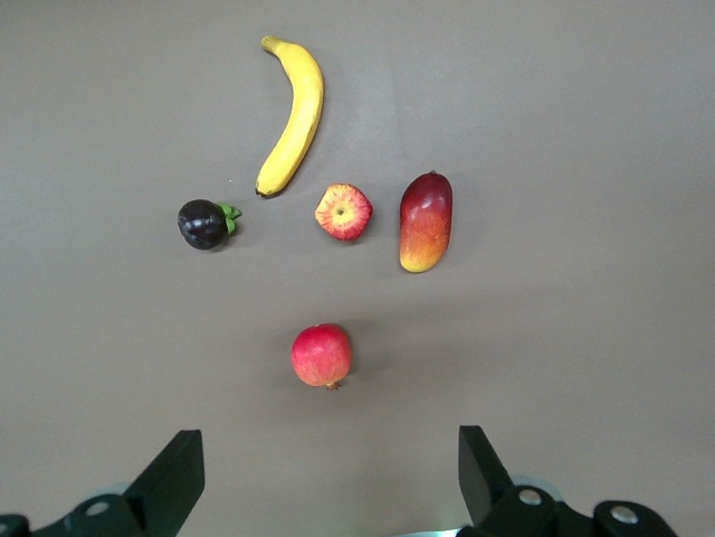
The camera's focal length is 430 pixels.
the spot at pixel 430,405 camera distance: 23.8 inches.
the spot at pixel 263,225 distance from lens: 22.3 inches.
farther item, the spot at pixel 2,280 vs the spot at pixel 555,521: The spot at pixel 2,280.
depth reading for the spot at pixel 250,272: 22.8 inches.
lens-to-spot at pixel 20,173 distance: 22.1 inches.
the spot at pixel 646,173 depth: 21.3 inches.
